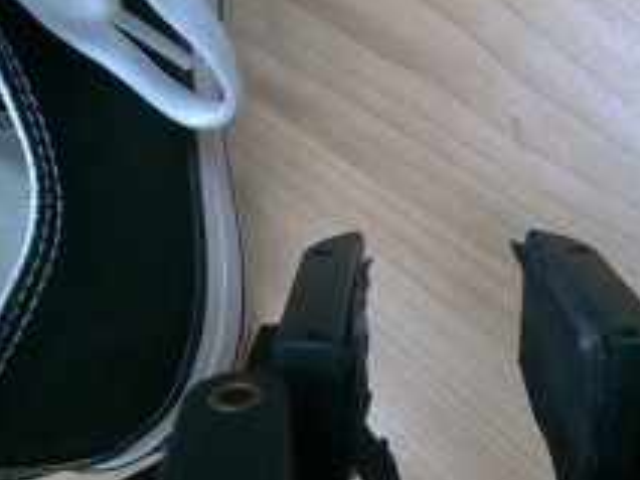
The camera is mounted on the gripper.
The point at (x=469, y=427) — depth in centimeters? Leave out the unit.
16.2

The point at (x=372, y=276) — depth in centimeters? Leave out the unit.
17.1

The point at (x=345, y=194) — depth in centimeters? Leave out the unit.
17.4

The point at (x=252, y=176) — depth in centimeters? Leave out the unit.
18.1

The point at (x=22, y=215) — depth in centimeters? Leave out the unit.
18.1

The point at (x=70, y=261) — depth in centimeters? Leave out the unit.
12.5

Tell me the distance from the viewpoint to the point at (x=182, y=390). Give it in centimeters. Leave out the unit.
15.0

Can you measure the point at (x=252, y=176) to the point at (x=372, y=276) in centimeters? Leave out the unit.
4.3

